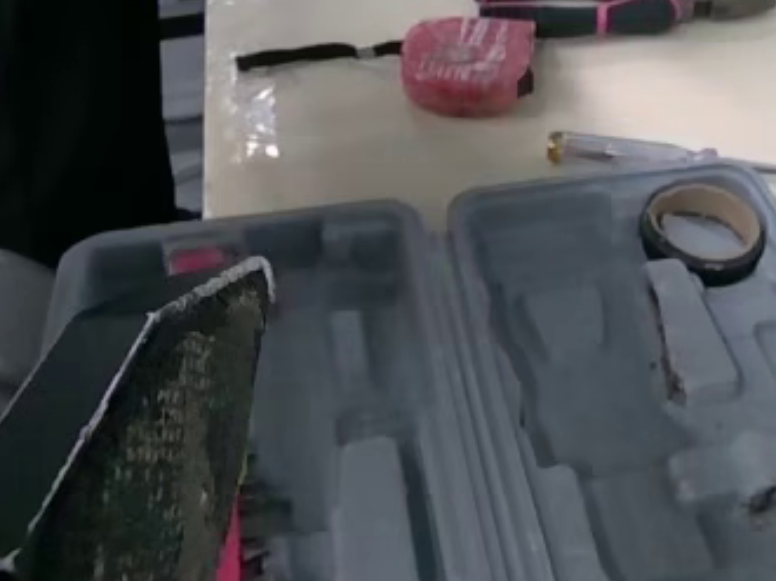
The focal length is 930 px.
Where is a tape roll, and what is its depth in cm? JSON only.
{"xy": [699, 201], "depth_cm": 33.7}
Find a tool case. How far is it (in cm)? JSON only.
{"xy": [617, 499], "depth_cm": 25.0}
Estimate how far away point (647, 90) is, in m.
0.41
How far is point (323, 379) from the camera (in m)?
0.28
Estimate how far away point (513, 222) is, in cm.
32.9
